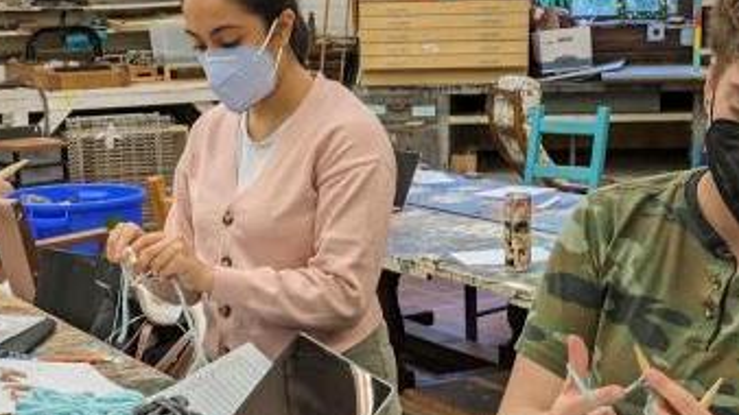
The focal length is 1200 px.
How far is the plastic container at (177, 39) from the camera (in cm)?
718.8
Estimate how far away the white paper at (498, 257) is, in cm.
337.2
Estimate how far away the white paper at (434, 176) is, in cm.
491.0
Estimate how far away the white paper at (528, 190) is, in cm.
451.6
